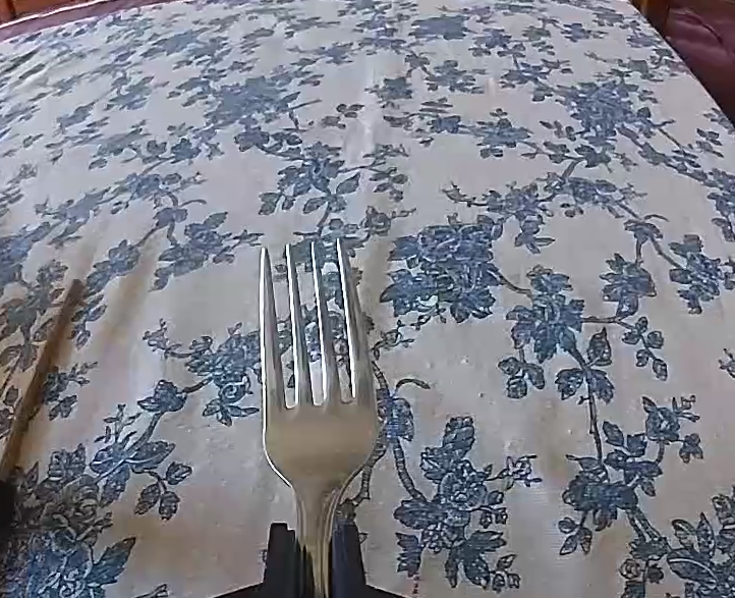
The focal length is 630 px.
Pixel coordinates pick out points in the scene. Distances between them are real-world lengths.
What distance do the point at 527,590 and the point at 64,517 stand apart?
0.15m

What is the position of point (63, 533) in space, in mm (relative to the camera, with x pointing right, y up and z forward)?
(-100, -75, 179)

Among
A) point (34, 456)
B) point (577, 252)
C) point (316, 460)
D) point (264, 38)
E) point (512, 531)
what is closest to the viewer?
point (316, 460)

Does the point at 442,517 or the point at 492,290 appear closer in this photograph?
the point at 442,517

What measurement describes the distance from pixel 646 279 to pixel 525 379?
0.273ft

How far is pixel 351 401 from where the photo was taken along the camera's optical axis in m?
0.14

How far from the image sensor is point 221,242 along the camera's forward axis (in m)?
0.28

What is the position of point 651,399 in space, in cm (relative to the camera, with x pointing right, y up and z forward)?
(10.2, -3.3, 20.7)

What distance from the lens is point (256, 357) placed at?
231mm

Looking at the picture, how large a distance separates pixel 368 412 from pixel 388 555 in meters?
0.06

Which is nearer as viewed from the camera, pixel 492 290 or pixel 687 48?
pixel 492 290

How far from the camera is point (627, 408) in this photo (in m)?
0.20

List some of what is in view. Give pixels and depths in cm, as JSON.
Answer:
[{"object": "steel fork", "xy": [321, 443], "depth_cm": 13.8}, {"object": "chopstick", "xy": [42, 376], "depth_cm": 23.0}]

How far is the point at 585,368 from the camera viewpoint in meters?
0.22

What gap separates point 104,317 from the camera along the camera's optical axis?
0.25 m

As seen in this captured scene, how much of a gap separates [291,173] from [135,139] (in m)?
0.12

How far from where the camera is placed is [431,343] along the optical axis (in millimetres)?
231

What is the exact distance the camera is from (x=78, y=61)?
1.695 feet
